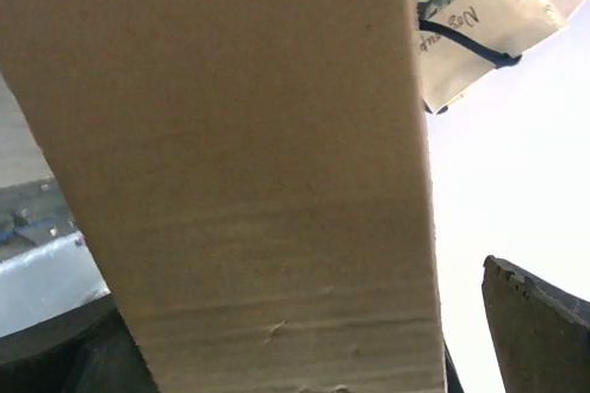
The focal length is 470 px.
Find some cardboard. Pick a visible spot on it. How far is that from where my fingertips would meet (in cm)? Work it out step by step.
Where the fingertips would meet: pixel (345, 252), depth ≈ 14.9 cm
Cardboard: pixel (207, 64), depth ≈ 6.3 cm
Ahead = object depth - fingertip depth = 6.3 - 14.9 = -8.6 cm
Right of the fingertips ≈ -1.7 cm
Down from the fingertips ≈ -3.6 cm
Straight-line distance = sqrt(ahead^2 + right^2 + down^2) = sqrt((-8.6)^2 + (-1.7)^2 + (-3.6)^2) = 9.5 cm
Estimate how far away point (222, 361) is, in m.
0.09
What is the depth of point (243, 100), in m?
0.07
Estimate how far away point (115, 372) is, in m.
0.09
